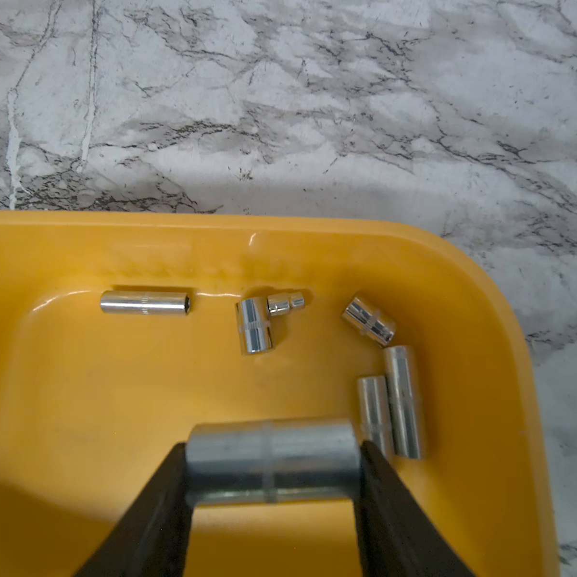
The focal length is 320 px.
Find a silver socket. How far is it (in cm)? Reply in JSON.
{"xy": [298, 464], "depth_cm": 8.2}
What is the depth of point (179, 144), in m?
0.208
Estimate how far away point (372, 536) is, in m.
0.079
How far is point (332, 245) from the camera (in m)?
0.131
